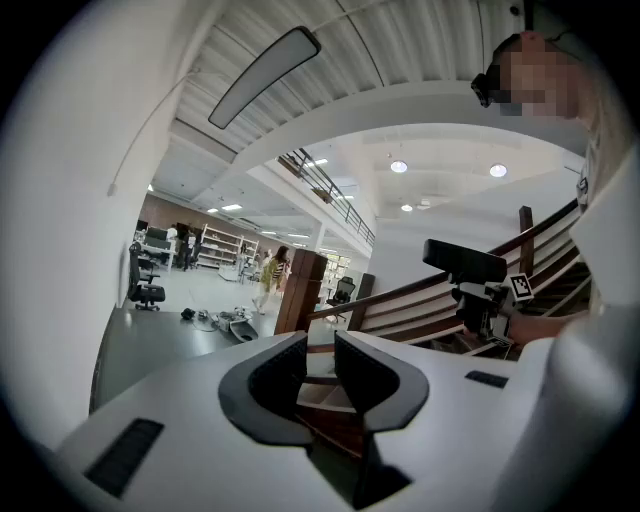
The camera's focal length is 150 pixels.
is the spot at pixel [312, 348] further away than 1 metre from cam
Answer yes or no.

no

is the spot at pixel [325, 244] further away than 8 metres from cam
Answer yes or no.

no

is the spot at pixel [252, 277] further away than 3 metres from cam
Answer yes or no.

yes

